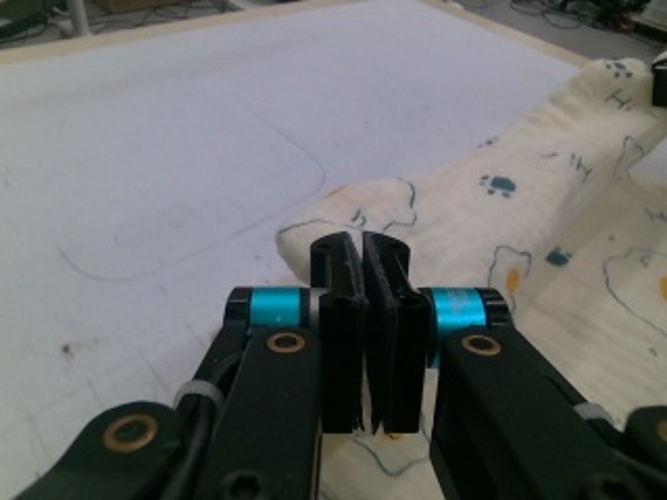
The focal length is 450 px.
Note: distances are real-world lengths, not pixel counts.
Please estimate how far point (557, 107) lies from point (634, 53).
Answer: 306.9cm
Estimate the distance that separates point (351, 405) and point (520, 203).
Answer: 13.1cm
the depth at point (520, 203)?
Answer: 18.1cm
